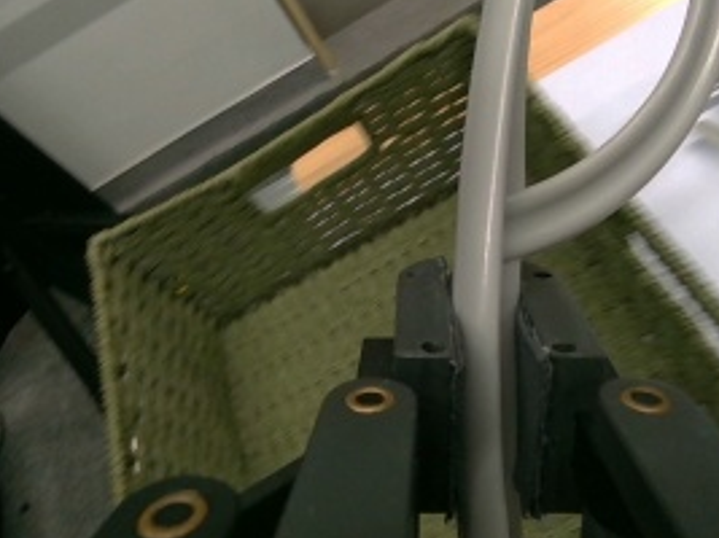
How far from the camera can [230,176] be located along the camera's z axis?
13.94 inches

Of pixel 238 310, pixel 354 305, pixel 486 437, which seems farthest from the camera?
pixel 238 310

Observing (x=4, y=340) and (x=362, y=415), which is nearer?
(x=362, y=415)

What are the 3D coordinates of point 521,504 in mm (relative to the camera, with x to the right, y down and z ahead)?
(24, 35, 85)

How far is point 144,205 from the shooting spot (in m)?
1.52

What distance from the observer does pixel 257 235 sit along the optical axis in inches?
15.53

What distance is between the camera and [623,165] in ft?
0.30

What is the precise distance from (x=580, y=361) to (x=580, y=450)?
0.01 m

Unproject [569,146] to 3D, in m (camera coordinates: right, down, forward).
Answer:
(0.096, -0.056, 0.258)

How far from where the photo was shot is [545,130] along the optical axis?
0.28 meters

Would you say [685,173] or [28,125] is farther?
[28,125]

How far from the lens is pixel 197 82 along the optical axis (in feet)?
4.63

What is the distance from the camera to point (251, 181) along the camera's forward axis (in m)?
0.36

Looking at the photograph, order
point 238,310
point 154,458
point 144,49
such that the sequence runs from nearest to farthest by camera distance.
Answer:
point 154,458, point 238,310, point 144,49

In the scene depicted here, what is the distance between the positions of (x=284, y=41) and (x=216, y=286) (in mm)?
1146

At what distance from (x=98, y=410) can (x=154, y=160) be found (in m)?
0.60

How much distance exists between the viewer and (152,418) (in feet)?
1.01

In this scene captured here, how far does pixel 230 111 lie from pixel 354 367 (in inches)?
48.40

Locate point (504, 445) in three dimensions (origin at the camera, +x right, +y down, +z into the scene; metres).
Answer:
(0.022, 0.027, 0.088)

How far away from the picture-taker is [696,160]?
1.148 feet

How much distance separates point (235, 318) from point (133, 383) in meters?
0.13

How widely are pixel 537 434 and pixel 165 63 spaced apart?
143.9 cm

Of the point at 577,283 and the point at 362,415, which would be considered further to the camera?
the point at 577,283
